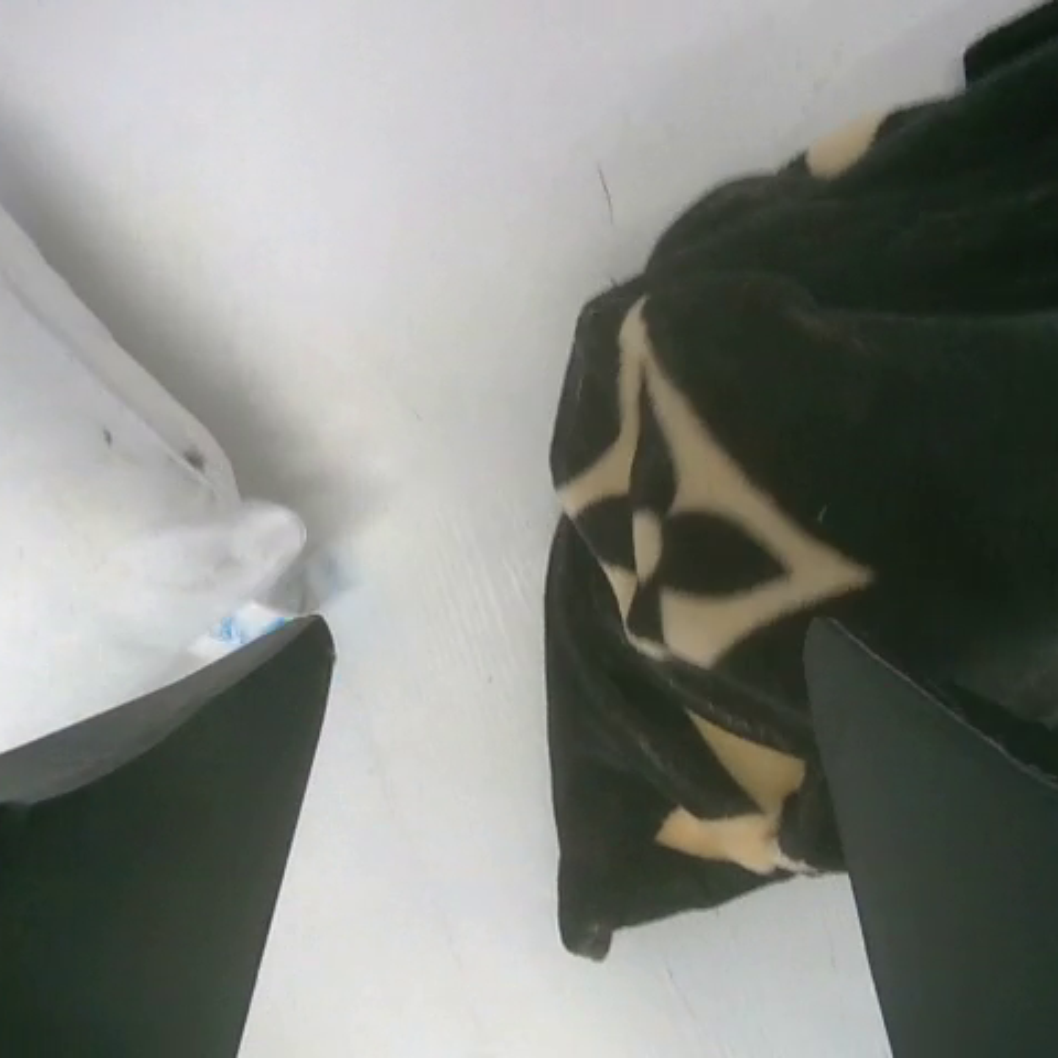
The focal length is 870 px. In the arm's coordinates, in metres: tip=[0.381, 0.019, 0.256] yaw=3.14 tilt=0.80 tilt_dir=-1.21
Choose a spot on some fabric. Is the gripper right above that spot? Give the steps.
Fabric: at (995, 265)
Where the gripper would land: (707, 529)
Offset right in the picture ≈ 0.080 m
Offset up in the picture ≈ 0.080 m
Picture right, in the arm's axes = (cos(yaw), sin(yaw)) = (cos(3.14), sin(3.14)) = (-1.000, 0.002)
Picture up, in the arm's axes = (-sin(yaw), cos(yaw)) = (-0.002, -1.000)
Move = offset right × picture right + offset up × picture up = 0.080 × (-1.000, 0.002) + 0.080 × (-0.002, -1.000) = (-0.080, -0.080) m
New position = tip + move = (0.381, 0.019) + (-0.080, -0.080) = (0.301, -0.061) m
Length of the move = √((-0.080)² + (-0.080)²) = 0.113 m
Lined up (within 0.02 m)? 0.113 ≥ 0.02, so no
